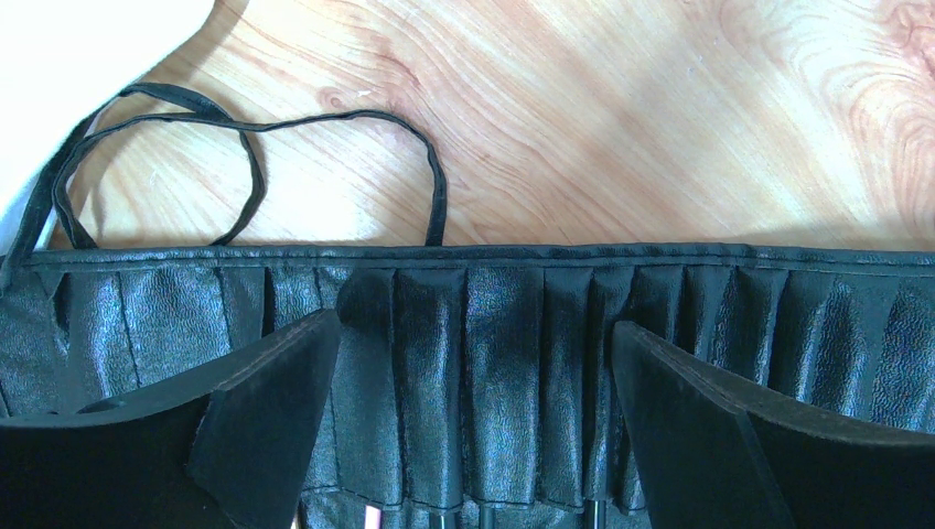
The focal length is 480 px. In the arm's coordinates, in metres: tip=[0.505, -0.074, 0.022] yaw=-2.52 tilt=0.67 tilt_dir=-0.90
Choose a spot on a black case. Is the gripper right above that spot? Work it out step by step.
Black case: pixel (497, 364)
Spot straight below the gripper: (473, 328)
Error right in the image ≈ 0.008 m
Error up in the image ≈ -0.008 m
Image right, in the arm's axes = (cos(yaw), sin(yaw)) = (cos(-2.52), sin(-2.52)) = (-0.813, -0.582)
Image up, in the arm's axes = (-sin(yaw), cos(yaw)) = (0.582, -0.813)
Move = error right × image right + error up × image up = 0.008 × (-0.813, -0.582) + (-0.008) × (0.582, -0.813) = (-0.011, 0.002) m
Target = tip + move = (0.505, -0.074) + (-0.011, 0.002) = (0.494, -0.072) m
Length of the move = √((-0.011)² + 0.002²) = 0.011 m
Lined up (within 0.02 m)? 0.011 < 0.02, so yes
